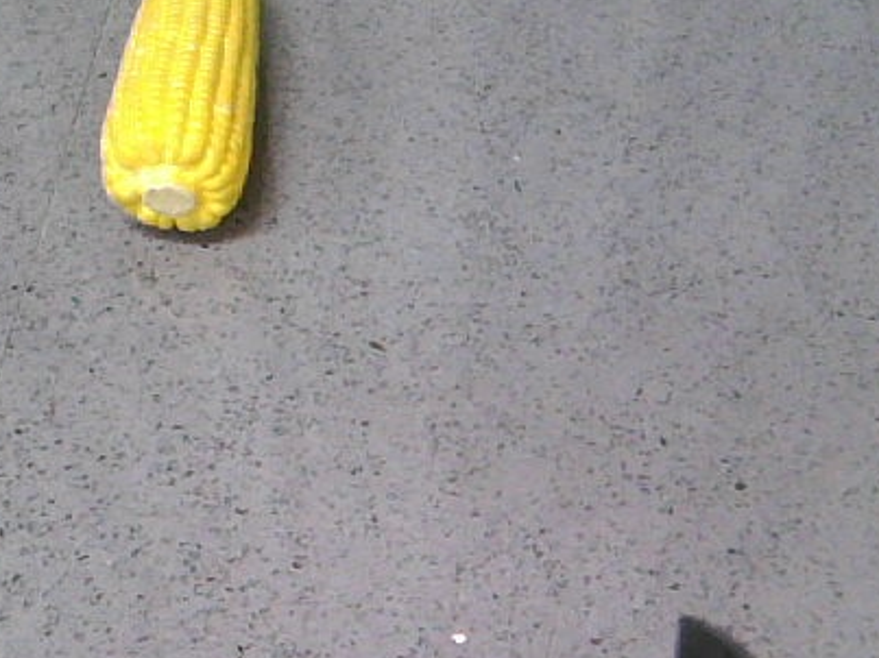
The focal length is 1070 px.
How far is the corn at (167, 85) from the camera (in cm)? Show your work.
Actual size ≈ 4.9 cm
Opposite edges: (117, 81), (254, 92)
Size in the image = sqrt((254 - 117)^2 + (92 - 81)^2) = 137 px
Depth = focal length * actual size / size in the image = 1070 * 4.9 / 137 = 38.3 cm
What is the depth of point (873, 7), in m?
0.496
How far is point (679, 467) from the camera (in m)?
0.337
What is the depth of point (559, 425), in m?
0.346
